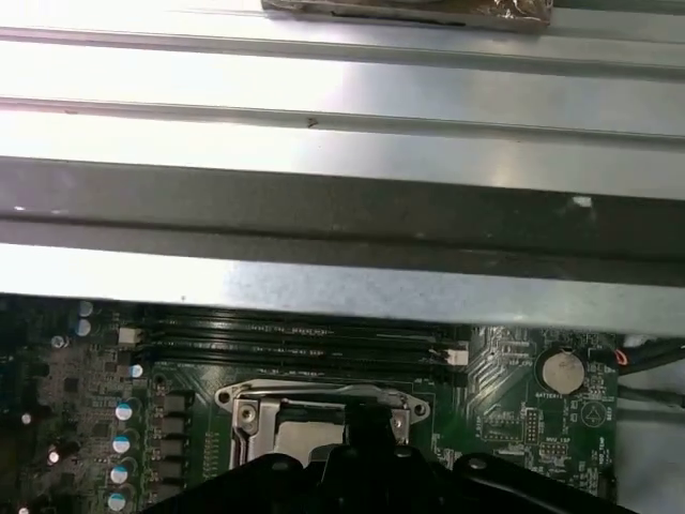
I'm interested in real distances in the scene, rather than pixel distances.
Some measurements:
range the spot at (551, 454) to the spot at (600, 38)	222 mm
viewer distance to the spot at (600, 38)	231 mm
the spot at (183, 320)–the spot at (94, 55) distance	154 mm
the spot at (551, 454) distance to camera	203 mm
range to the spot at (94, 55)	228 mm
